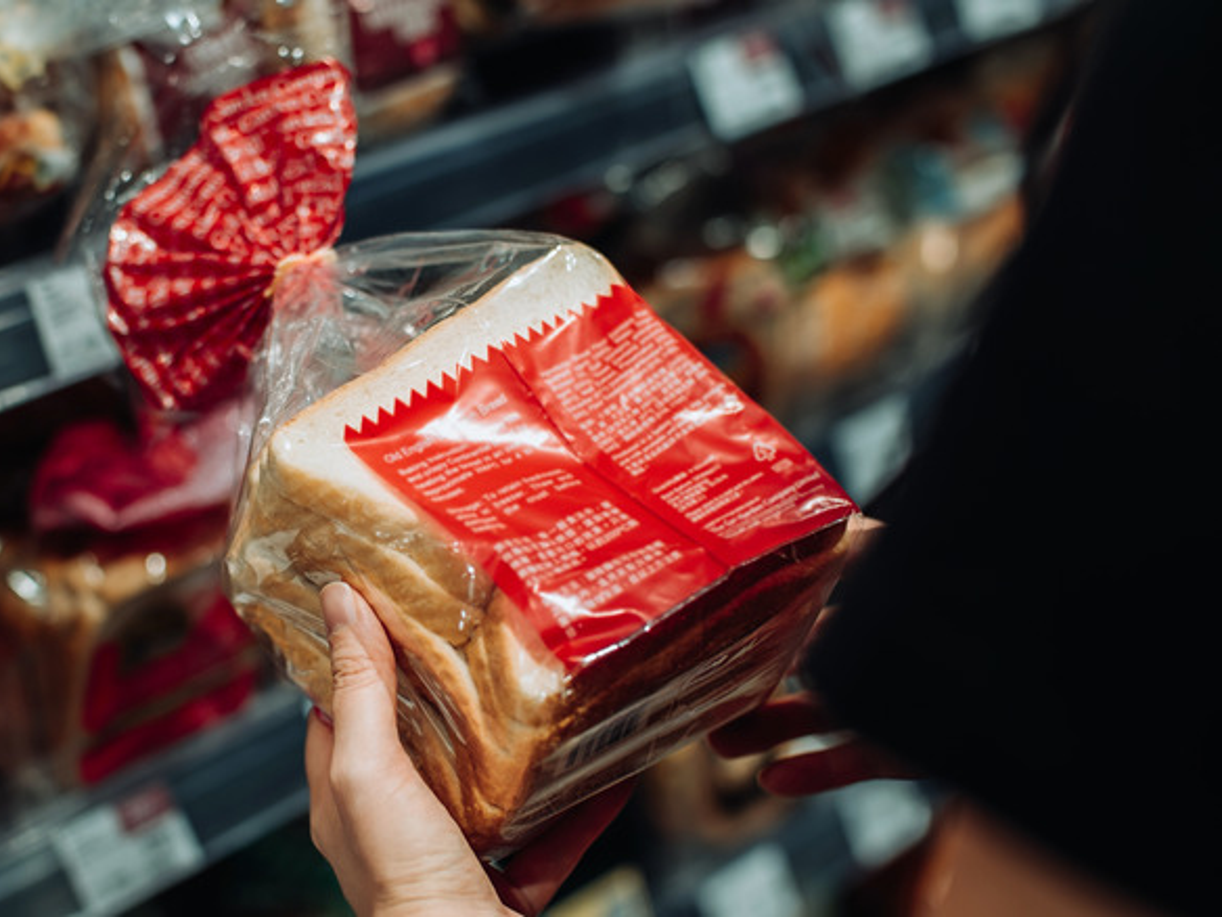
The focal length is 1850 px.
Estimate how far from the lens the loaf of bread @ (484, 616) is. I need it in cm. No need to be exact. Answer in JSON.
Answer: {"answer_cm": 53}
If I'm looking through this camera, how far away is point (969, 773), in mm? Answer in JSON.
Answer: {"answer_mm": 437}
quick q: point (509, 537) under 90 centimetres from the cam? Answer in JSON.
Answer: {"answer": true}
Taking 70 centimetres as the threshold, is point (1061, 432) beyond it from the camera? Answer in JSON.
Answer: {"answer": false}
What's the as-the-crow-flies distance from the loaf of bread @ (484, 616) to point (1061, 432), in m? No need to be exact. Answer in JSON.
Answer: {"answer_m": 0.17}
